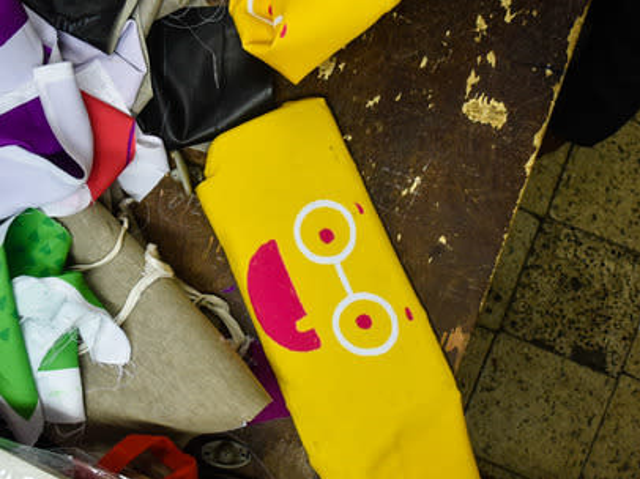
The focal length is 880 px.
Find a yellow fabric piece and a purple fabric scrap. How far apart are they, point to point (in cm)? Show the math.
Yellow fabric piece: pixel (344, 334), depth ≈ 82.2 cm
Purple fabric scrap: pixel (267, 383), depth ≈ 84.2 cm
Offset across the image ≈ 9.0 cm
Depth offset = 84.2 - 82.2 = 2.0 cm
Straight-line distance = √(offset across the image² + depth offset²) = √(9.0² + 2.0²) = 9.2 cm
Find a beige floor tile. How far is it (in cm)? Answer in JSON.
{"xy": [639, 467], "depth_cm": 130.6}
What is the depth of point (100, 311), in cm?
78.2
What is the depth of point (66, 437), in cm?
80.3
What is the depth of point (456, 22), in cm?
85.6
